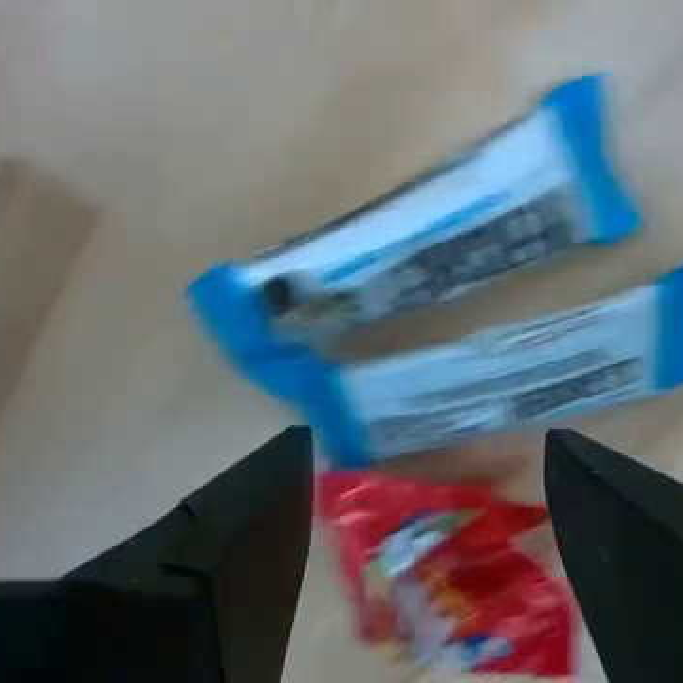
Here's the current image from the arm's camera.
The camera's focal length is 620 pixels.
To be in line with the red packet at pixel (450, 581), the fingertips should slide 0.8 cm to the right.
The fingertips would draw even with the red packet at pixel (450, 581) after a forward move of 2.5 cm.
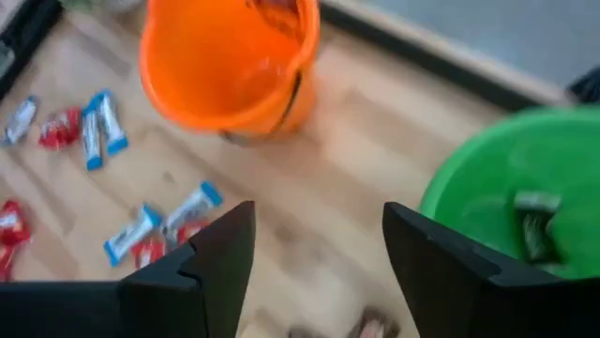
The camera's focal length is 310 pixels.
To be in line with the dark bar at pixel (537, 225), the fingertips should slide 20.3 cm to the right.
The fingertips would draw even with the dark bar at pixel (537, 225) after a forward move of 14.0 cm.
